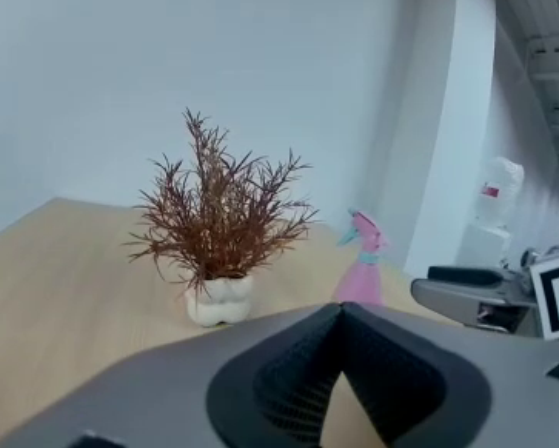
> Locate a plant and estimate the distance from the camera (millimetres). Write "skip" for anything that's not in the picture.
column 216, row 219, 313 millimetres
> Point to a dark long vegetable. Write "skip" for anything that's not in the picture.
skip
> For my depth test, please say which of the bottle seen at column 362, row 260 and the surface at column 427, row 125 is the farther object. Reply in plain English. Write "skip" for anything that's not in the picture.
The surface at column 427, row 125, I'd say.
